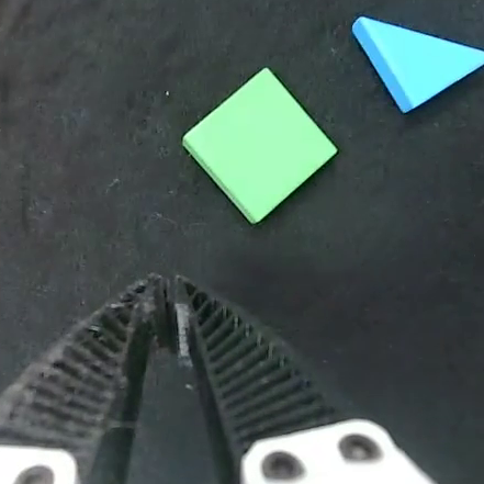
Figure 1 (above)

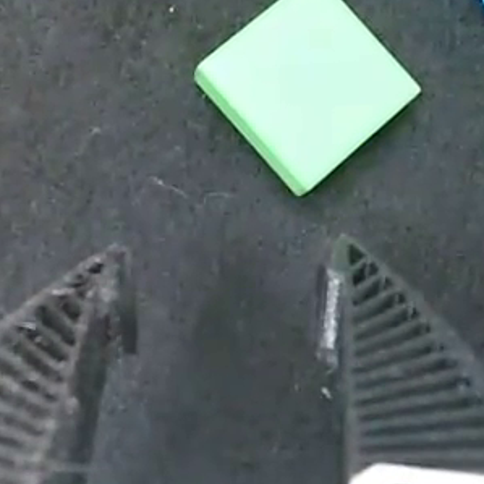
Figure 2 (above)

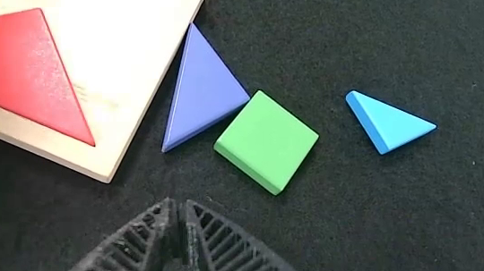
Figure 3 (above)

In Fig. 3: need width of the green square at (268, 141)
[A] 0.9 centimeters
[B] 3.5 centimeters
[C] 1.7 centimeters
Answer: B
